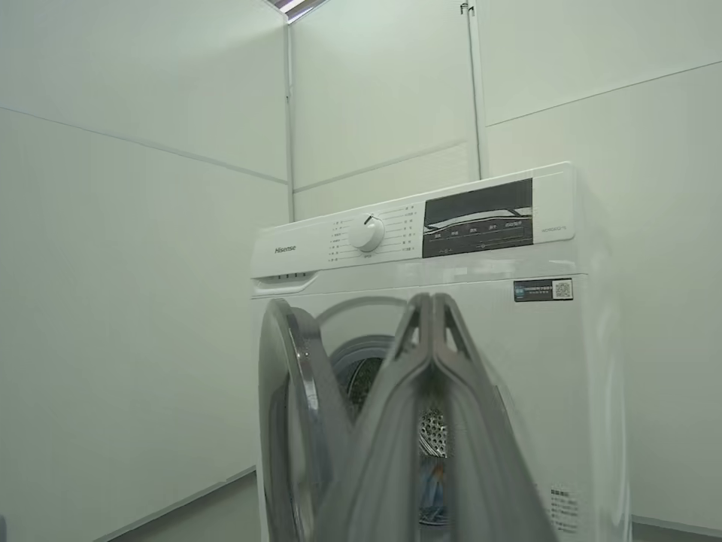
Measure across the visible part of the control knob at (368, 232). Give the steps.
Physical size ≈ 5.6 cm
Edge pixels: (354, 246), (382, 221)
Apparent size = √((382 − 354)² + (246 − 221)²) = 38 px
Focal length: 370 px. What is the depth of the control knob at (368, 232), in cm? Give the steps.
Distance = focal length × physical size / apparent size = 370 × 5.6 / 38 = 54.5 cm
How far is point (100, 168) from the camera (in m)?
1.11
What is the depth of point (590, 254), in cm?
41.5
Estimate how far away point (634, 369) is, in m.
0.97
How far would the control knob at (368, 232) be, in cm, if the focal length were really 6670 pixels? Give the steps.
Distance = focal length × physical size / apparent size = 6670 × 5.6 / 38 = 982.9 cm
